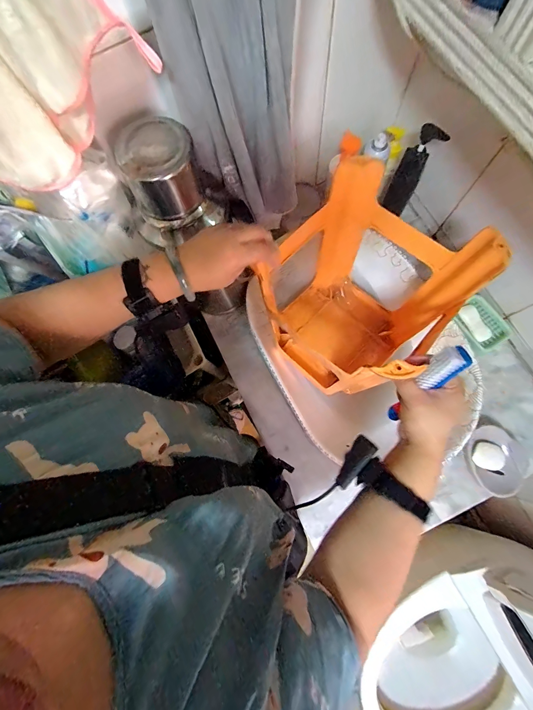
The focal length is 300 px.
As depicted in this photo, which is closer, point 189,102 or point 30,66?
point 30,66

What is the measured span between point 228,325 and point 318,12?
54.8 centimetres

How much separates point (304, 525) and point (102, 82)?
0.815 meters

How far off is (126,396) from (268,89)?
0.411 meters

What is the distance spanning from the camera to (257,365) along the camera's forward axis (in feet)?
2.418

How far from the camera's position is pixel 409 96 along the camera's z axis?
0.602 m

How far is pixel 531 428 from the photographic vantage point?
0.649 meters

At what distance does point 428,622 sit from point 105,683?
1.526m

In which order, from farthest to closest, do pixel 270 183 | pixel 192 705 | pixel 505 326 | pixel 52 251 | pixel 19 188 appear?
pixel 505 326 > pixel 270 183 > pixel 52 251 > pixel 19 188 > pixel 192 705

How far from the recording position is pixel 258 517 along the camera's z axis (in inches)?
13.17

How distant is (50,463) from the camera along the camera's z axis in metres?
0.227

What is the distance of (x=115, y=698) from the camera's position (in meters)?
0.162

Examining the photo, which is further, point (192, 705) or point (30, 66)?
point (30, 66)

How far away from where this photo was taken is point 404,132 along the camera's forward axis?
648 mm

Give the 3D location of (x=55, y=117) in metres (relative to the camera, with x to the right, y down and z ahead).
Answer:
(-0.222, -0.250, 0.317)

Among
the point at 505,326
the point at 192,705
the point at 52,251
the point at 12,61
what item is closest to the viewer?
the point at 192,705

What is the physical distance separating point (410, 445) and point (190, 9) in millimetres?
506

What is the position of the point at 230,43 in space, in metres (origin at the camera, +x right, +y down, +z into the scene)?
(-0.038, -0.332, 0.322)

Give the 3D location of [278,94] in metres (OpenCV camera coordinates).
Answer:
(0.016, -0.333, 0.387)

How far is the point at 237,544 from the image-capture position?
27.8cm

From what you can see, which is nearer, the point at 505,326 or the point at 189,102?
the point at 189,102

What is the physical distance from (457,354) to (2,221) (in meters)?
0.542

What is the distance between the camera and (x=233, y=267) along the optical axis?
1.248 feet
